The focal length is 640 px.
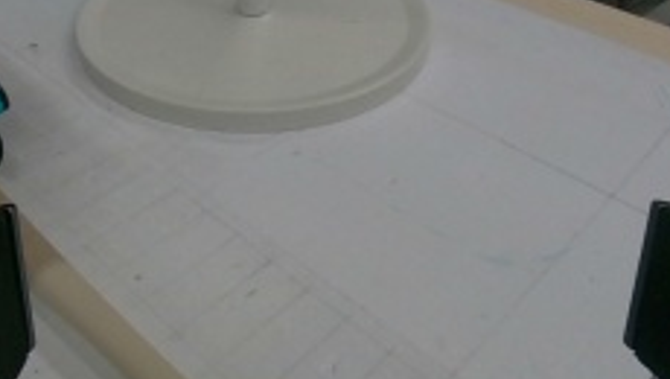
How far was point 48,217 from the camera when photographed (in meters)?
0.254

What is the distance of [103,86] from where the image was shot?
0.319 metres

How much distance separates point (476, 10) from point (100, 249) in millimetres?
282

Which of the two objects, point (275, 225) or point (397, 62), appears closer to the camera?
point (275, 225)

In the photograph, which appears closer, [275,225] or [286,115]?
[275,225]

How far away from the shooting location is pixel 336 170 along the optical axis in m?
0.290

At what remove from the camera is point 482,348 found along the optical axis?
0.741 ft

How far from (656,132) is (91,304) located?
0.899 ft

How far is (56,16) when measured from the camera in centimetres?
38.0

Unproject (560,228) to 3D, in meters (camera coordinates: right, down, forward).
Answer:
(0.092, 0.016, 0.273)

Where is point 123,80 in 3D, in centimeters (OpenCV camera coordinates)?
(-10.8, -5.6, 31.4)

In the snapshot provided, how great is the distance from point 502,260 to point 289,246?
0.273 feet

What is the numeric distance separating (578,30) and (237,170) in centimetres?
23.8

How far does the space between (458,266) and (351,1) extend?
0.661 feet

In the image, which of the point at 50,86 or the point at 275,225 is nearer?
the point at 275,225

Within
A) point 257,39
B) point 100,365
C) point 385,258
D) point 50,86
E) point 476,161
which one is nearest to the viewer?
point 100,365

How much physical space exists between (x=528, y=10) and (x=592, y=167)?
0.565ft

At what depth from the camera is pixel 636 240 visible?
10.66 inches

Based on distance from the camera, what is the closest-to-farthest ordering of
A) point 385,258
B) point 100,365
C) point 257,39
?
point 100,365
point 385,258
point 257,39

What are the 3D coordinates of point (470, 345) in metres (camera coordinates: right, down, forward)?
(0.046, 0.054, 0.226)

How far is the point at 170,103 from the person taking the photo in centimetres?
30.2

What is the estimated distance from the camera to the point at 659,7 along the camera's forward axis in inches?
68.48

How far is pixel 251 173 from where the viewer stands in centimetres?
28.4
